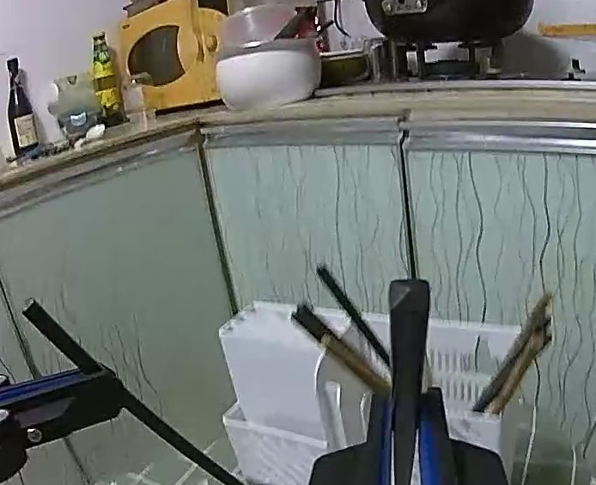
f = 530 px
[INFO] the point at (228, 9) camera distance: 112.2 centimeters
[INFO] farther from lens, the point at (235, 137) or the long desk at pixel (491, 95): the point at (235, 137)
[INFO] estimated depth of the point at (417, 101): 66.8 centimeters
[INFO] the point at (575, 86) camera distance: 58.1 centimeters
